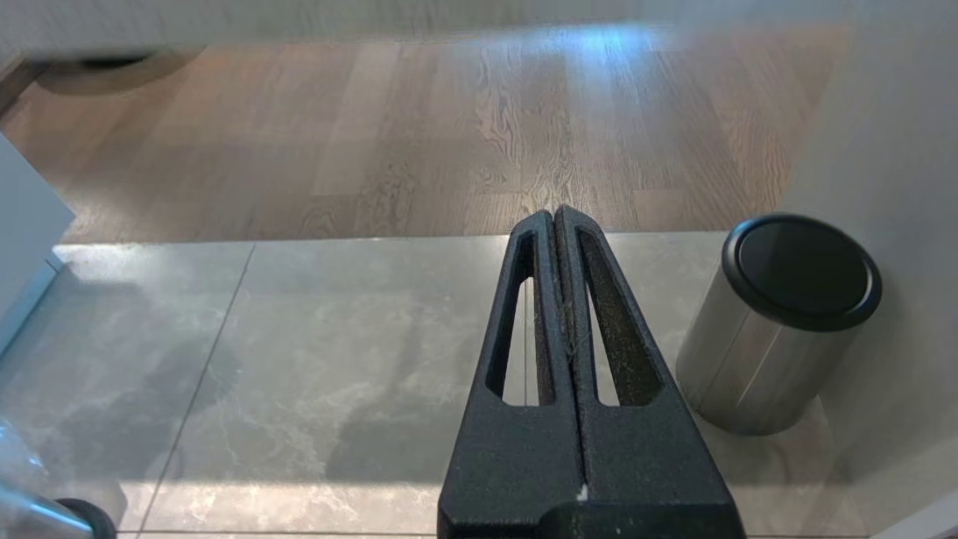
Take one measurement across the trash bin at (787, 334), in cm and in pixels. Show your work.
Real size ~ 18.6 cm
Endpoints: (711, 282), (834, 367)
Apparent size = sqrt((834 - 711)**2 + (367 - 282)**2) = 150 px
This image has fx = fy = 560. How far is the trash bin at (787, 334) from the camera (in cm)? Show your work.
Distance = focal length * real size / apparent size = 560 * 18.6 / 150 = 69.4 cm
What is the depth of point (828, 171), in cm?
85.4
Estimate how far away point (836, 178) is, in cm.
83.2
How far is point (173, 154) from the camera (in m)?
1.303
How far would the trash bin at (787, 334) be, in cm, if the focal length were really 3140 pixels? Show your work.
Distance = focal length * real size / apparent size = 3140 * 18.6 / 150 = 389.4 cm
